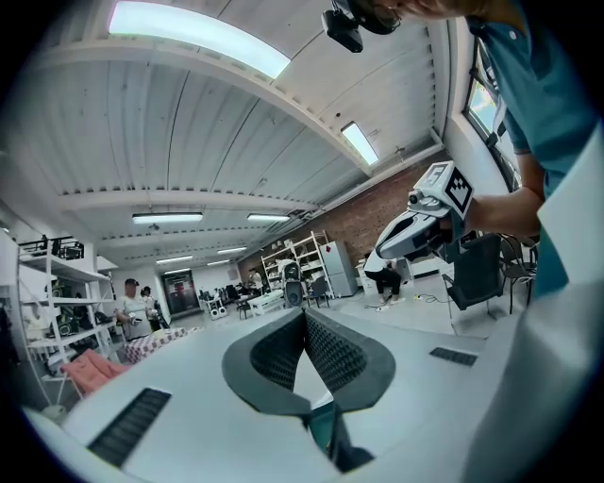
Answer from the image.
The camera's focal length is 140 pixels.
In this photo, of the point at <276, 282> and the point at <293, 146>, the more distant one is the point at <276, 282>.
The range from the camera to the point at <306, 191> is 5.06 meters.
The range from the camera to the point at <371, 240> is 5.20 meters.
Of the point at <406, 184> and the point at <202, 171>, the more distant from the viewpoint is the point at <406, 184>.
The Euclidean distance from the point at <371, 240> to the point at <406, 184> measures 2.42 meters.
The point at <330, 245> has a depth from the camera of 5.43 meters.
